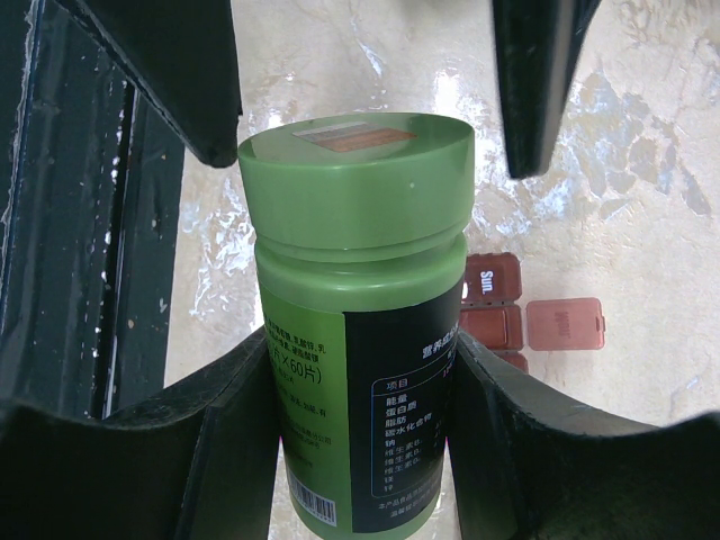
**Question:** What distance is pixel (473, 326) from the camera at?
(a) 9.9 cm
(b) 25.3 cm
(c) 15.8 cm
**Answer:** (b)

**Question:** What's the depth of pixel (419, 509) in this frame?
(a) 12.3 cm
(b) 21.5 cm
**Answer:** (a)

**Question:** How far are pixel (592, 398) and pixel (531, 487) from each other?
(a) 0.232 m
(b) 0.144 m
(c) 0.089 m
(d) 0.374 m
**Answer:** (a)

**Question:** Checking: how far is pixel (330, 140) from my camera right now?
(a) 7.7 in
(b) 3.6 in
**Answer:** (b)

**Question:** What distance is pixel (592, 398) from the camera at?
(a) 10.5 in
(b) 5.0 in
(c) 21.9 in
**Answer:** (a)

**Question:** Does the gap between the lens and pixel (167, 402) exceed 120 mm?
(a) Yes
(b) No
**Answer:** (b)

